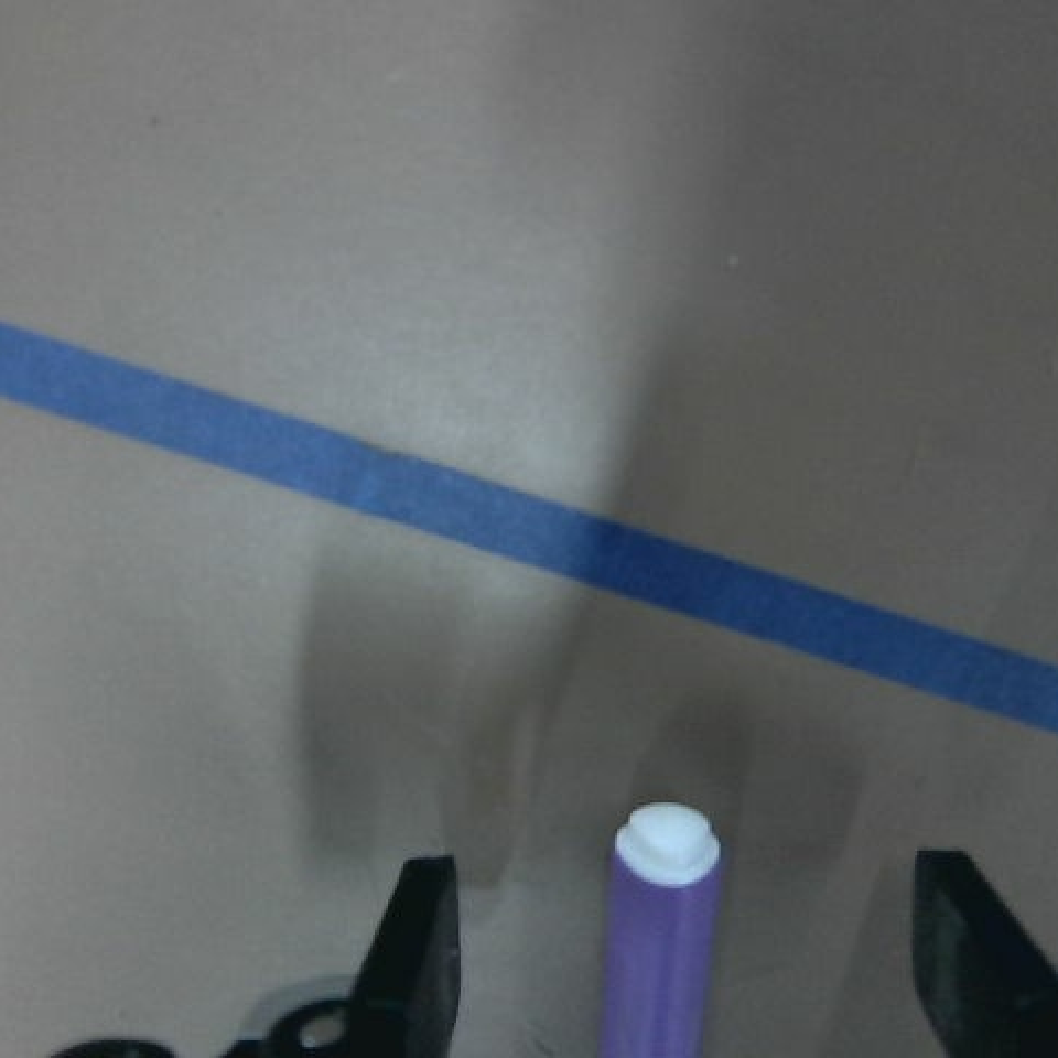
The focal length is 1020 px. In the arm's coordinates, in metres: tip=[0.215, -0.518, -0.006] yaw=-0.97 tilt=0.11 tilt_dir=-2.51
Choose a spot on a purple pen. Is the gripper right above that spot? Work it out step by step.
Purple pen: pixel (664, 898)
Going straight down, the gripper lands at: (682, 899)
Offset right in the image ~ -0.003 m
Offset up in the image ~ 0.008 m
Image right, in the arm's axes = (cos(yaw), sin(yaw)) = (cos(-0.97), sin(-0.97)) = (0.565, -0.825)
Image up, in the arm's axes = (-sin(yaw), cos(yaw)) = (0.825, 0.565)
Move = offset right * image right + offset up * image up = -0.003 * (0.565, -0.825) + 0.008 * (0.825, 0.565) = (0.005, 0.007) m
New position = tip + move = (0.215, -0.518) + (0.005, 0.007) = (0.220, -0.511) m
Length of the move = sqrt(0.005**2 + 0.007**2) = 0.009 m
Lined up (within 0.02 m)? 0.009 < 0.02, so yes
